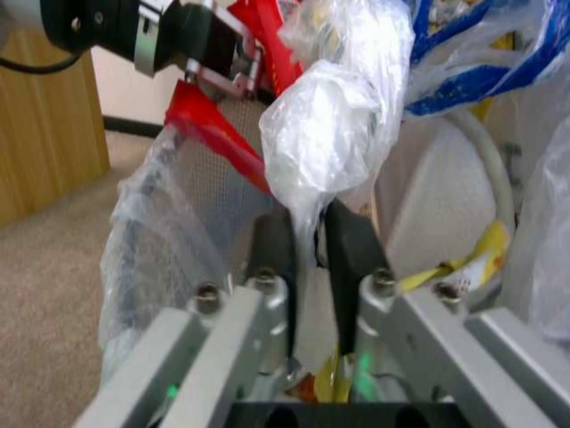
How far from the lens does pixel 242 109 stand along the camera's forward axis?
0.224m

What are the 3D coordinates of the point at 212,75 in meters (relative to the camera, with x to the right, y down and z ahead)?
(-0.053, -0.072, 0.206)

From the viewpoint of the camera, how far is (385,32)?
4.93 inches

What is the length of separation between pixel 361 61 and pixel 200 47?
11.8cm

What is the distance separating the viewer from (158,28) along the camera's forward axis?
19.0 centimetres

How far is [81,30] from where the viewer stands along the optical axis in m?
0.191

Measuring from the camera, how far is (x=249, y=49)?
0.207 metres

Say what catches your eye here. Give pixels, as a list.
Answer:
- crumpled clear plastic wad (327, 131)

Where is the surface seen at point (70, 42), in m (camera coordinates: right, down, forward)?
(-0.146, -0.085, 0.193)

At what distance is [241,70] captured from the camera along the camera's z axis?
0.216 m

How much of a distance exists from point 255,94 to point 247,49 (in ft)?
0.083

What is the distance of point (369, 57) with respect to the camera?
0.125 m

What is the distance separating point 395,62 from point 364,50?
0.014 m

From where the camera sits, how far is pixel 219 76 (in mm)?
209
